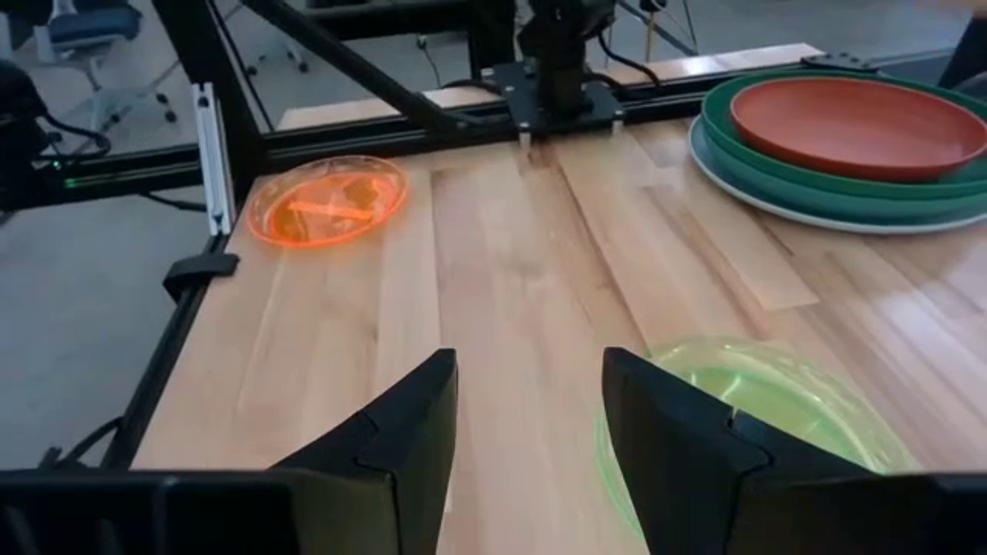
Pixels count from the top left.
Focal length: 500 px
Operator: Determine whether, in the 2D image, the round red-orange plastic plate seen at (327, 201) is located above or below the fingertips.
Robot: above
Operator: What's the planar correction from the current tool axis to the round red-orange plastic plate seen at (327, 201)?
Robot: 17.2 cm left / 4.4 cm down
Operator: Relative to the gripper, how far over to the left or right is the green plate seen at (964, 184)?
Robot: 33.4 cm right
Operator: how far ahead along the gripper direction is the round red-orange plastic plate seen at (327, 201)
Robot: 39.6 cm
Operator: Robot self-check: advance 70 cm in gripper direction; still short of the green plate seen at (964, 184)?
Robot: no
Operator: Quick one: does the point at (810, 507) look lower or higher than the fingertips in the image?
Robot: lower
